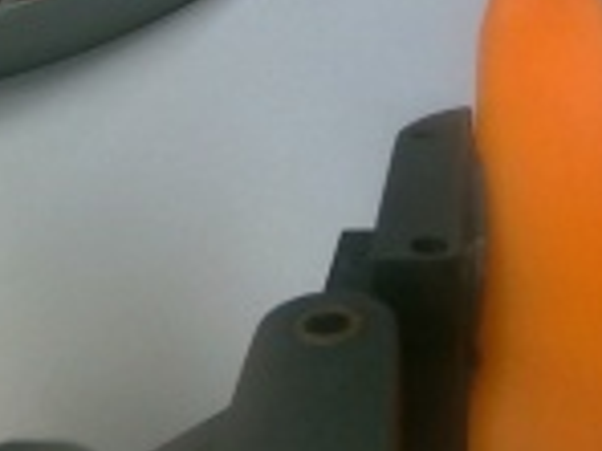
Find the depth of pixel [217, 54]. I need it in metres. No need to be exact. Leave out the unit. 0.30
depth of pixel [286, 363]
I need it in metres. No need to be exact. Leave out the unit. 0.07
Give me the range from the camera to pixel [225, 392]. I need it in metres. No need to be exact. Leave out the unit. 0.20
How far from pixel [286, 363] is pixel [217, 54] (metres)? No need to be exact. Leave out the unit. 0.24
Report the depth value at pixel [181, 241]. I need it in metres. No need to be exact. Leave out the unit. 0.24
